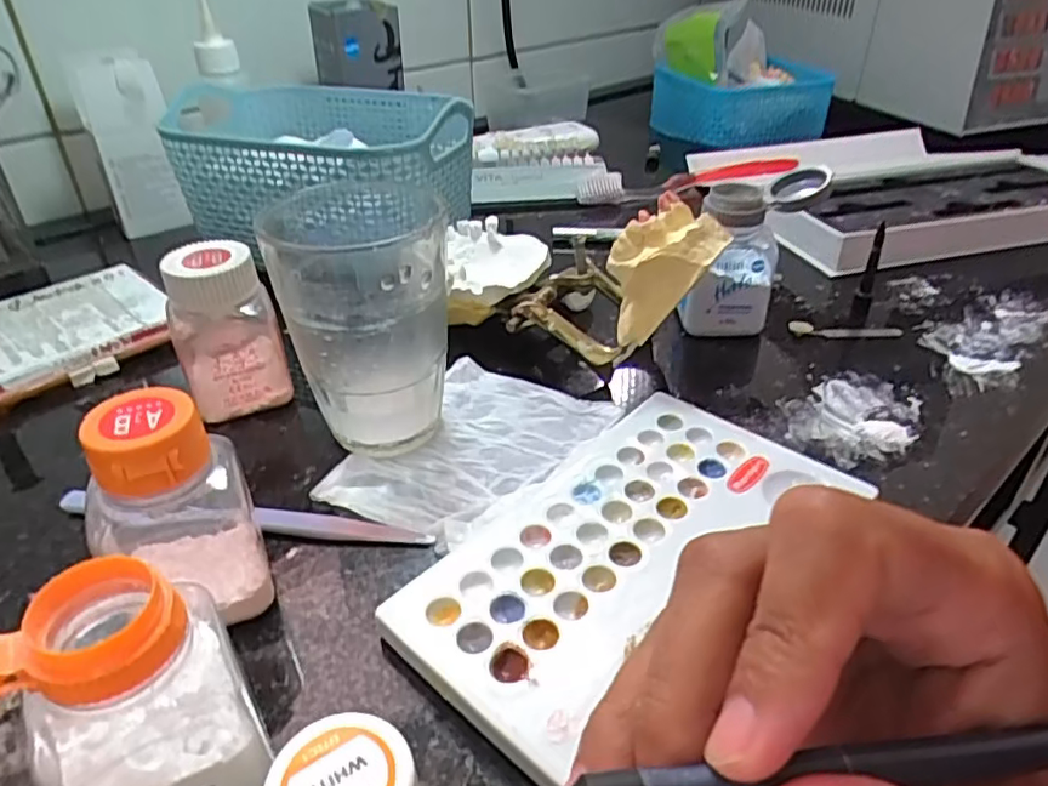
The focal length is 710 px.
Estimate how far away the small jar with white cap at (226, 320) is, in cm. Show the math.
Edge pixels: (201, 242), (247, 415)
Actual span ≈ 7.6 cm
Apparent span = √((247 − 201)² + (415 − 242)²) = 179 px
Depth = focal length × actual span / apparent span = 710 × 7.6 / 179 = 30.1 cm
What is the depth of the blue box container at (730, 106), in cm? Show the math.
Edge pixels: (650, 106), (831, 102)
Actual span ≈ 17.5 cm
Apparent span = √((831 − 650)² + (106 − 102)²) = 181 px
Depth = focal length × actual span / apparent span = 710 × 17.5 / 181 = 68.6 cm
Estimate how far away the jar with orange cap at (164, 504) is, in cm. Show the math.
Edge pixels: (91, 410), (262, 614)
Actual span ≈ 7.9 cm
Apparent span = √((262 − 91)² + (614 − 410)²) = 266 px
Depth = focal length × actual span / apparent span = 710 × 7.9 / 266 = 21.1 cm
